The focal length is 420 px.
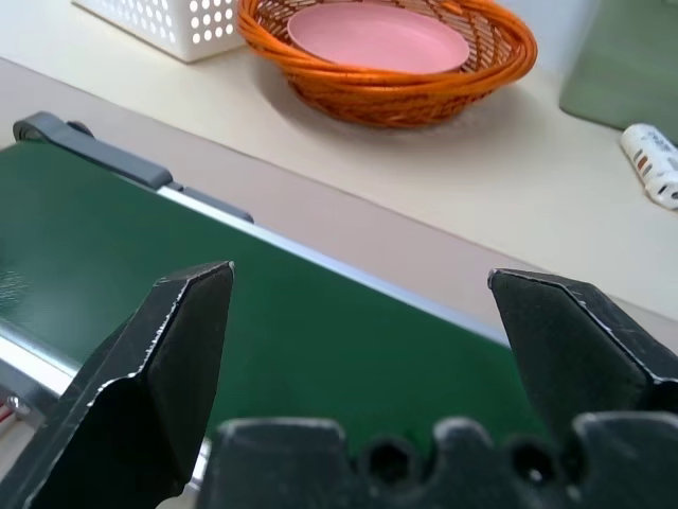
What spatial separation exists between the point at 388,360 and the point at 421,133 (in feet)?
0.90

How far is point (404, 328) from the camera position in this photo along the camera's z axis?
0.497 ft

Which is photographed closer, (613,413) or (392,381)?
(613,413)

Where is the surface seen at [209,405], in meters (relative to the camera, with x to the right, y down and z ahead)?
(-0.023, 0.029, 0.079)

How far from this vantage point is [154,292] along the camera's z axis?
7.2cm

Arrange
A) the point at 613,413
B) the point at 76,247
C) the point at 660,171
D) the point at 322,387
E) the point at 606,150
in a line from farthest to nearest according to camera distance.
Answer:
the point at 606,150 → the point at 660,171 → the point at 76,247 → the point at 322,387 → the point at 613,413

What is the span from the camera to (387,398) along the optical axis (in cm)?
12.7

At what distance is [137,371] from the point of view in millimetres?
57

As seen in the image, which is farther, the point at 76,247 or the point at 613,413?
the point at 76,247

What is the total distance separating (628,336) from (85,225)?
188mm

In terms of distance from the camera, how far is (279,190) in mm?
294

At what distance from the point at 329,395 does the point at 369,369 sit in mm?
16

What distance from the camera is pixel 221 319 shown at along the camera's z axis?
0.09m

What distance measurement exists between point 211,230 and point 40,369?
8.0 centimetres

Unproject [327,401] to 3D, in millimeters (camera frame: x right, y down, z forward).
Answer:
(-2, 45, 126)

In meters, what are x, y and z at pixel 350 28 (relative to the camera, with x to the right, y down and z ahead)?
(0.017, -0.238, 0.443)

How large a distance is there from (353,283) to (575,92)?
36.3cm

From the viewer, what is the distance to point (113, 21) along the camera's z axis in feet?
1.45

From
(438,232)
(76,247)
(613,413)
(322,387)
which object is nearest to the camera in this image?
(613,413)

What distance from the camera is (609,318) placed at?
6.7 centimetres

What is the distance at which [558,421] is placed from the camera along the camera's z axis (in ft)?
0.25

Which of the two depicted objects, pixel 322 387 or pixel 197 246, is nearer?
pixel 322 387

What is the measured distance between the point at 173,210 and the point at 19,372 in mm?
87
